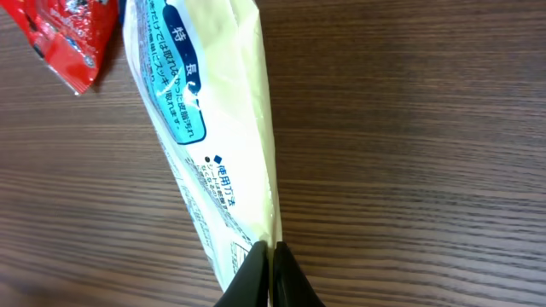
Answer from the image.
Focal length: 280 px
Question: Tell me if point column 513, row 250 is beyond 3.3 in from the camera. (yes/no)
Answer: yes

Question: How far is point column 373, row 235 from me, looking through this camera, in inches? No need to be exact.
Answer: The depth is 7 in.

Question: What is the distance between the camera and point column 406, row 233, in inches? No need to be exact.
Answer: Close to 7 in.

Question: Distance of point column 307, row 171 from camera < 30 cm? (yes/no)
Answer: yes

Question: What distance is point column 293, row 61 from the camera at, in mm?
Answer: Looks like 171 mm.

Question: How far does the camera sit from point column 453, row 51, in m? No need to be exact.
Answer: Depth: 0.15 m.

